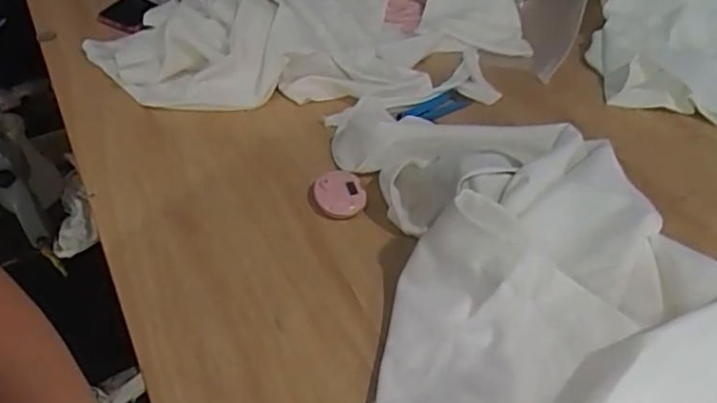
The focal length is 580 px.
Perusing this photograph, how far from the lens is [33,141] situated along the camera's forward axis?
42.15 inches

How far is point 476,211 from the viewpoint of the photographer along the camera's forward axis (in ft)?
1.509

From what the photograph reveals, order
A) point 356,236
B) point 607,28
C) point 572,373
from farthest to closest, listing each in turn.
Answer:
point 607,28 > point 356,236 > point 572,373

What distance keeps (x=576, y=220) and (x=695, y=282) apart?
0.097m

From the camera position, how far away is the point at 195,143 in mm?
656

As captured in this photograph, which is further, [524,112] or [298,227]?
[524,112]

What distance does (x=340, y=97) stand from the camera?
694 millimetres

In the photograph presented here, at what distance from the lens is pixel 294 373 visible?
17.61 inches

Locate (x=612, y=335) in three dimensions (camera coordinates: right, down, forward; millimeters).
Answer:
(189, 100, 438)

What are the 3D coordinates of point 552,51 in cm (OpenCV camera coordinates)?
(25.3, -19.5, 75.7)

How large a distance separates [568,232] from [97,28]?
71.5 centimetres

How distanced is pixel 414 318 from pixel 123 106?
46.1 centimetres

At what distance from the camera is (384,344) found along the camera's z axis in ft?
1.513

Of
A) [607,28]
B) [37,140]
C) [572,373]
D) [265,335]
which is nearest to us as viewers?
[572,373]

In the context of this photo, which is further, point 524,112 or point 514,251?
point 524,112

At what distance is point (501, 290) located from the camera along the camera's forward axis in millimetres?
455

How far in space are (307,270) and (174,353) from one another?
133 mm

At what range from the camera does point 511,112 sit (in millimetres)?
698

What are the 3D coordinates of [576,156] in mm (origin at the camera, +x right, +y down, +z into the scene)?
(200, -41, 535)

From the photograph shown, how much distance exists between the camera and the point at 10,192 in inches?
36.22

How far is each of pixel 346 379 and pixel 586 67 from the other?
522 mm

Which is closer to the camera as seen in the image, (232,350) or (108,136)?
(232,350)

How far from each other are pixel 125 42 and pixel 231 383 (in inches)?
21.14
